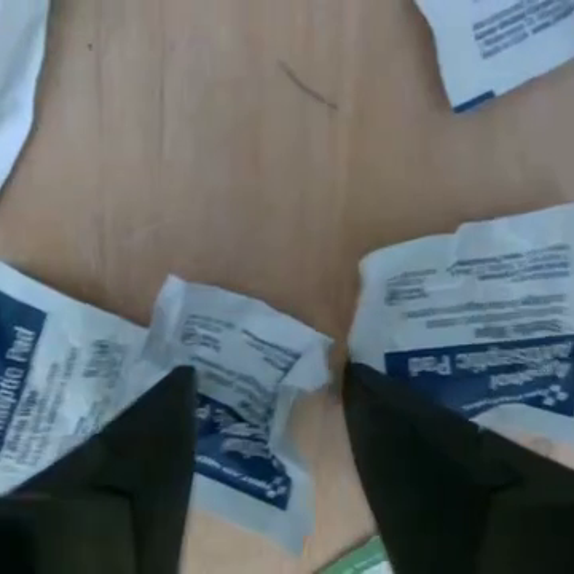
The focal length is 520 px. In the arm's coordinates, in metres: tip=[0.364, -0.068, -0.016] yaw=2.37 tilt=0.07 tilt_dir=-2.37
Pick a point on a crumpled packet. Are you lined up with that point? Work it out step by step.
Crumpled packet: at (233, 401)
Going straight down, the gripper lands at: (265, 381)
Error right in the image ≈ -0.007 m
Error up in the image ≈ 0.002 m
Image right, in the arm's axes = (cos(yaw), sin(yaw)) = (cos(2.37), sin(2.37)) = (-0.717, 0.697)
Image up, in the arm's axes = (-sin(yaw), cos(yaw)) = (-0.697, -0.717)
Move = error right * image right + error up * image up = -0.007 * (-0.717, 0.697) + 0.002 * (-0.697, -0.717) = (0.004, -0.006) m
New position = tip + move = (0.364, -0.068) + (0.004, -0.006) = (0.368, -0.074) m
Length of the move = sqrt(0.004^2 + (-0.006)^2) = 0.007 m
Lined up (within 0.02 m)? 0.007 < 0.02, so yes
